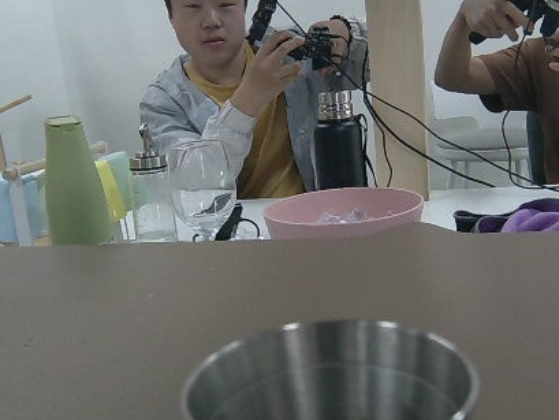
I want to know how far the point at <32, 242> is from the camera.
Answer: 839 mm
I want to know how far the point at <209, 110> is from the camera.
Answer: 1436 mm
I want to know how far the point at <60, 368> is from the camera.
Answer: 388 mm
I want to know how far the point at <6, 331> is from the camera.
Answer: 457 mm
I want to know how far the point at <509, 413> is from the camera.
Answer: 290 mm
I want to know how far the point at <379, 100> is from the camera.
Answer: 1144 mm
